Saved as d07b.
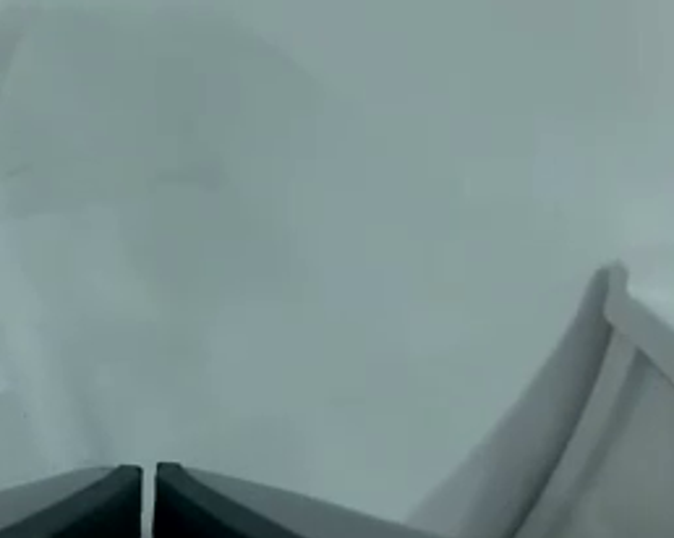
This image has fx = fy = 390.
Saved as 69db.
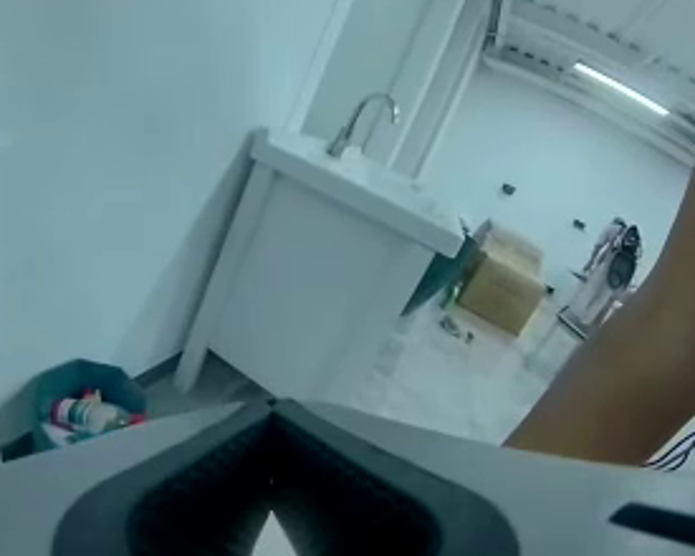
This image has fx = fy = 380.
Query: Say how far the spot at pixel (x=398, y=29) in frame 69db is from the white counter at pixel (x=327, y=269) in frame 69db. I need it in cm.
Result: Close to 160.7cm.
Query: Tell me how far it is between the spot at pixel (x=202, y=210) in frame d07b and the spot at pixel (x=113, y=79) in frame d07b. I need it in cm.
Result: Estimated: 19.6cm.
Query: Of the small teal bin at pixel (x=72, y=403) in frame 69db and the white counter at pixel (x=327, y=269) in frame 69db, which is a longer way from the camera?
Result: My answer is the white counter.
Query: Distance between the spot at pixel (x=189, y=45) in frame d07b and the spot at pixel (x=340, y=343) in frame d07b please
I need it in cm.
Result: Close to 42.1cm.
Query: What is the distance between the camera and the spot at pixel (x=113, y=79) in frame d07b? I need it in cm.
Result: That's 39.0cm.
